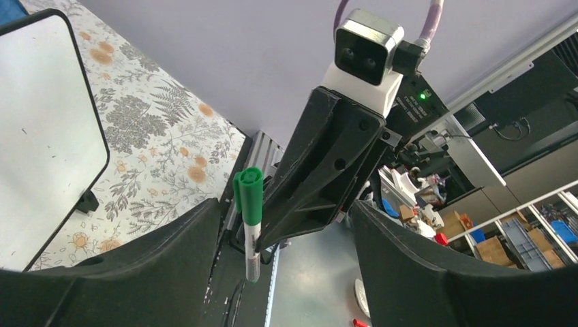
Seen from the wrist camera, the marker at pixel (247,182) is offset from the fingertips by 0.018 m to the left.
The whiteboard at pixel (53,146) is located 0.306 m from the end effector's fingertips.
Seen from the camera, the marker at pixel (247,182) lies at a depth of 0.137 m.
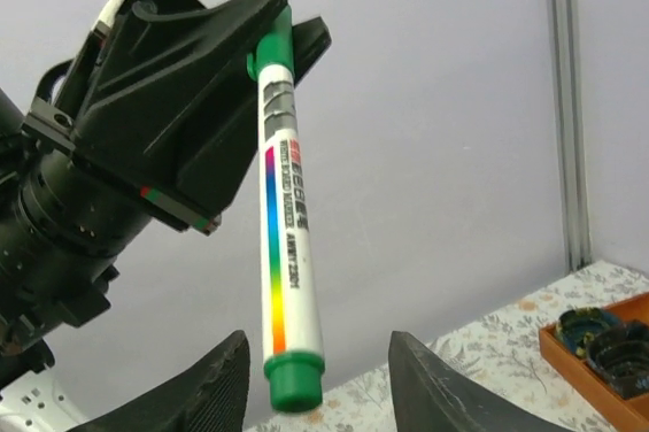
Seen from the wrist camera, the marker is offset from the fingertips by 0.005 m to the left.
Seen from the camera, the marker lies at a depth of 0.087 m.
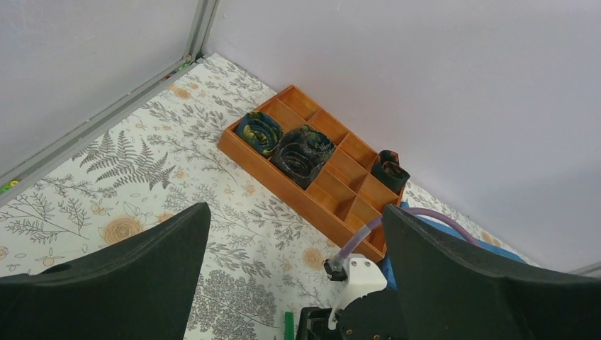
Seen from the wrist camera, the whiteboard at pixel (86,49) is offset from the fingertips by 0.283 m to the left.
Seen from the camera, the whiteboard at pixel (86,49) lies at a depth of 0.398 m.
